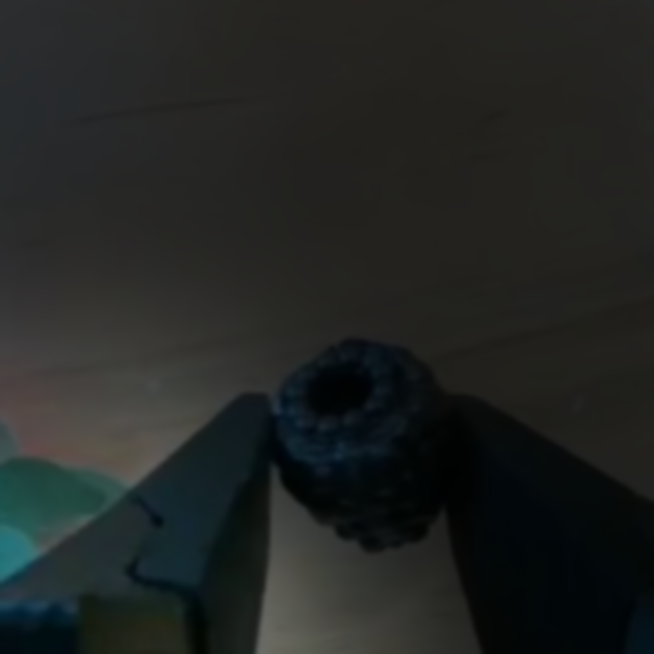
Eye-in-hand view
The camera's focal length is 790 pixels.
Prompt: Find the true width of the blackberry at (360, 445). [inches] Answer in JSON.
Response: {"result_in": 0.8}

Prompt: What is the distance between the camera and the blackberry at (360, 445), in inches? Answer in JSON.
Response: {"result_in": 3.7}

